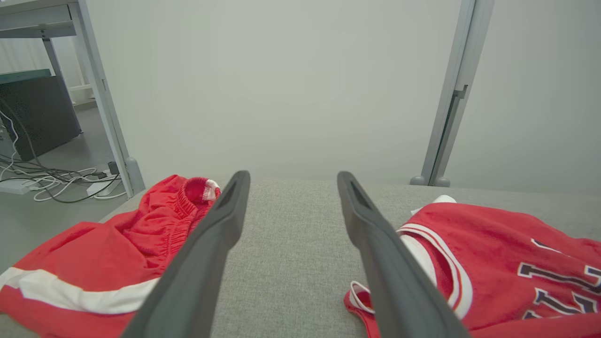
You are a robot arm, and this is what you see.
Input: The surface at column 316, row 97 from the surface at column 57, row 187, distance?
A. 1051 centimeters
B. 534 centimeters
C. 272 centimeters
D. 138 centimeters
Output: D.
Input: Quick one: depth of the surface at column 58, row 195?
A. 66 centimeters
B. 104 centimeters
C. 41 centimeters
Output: B.
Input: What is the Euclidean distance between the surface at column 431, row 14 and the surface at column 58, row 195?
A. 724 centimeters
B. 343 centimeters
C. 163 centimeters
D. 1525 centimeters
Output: C.
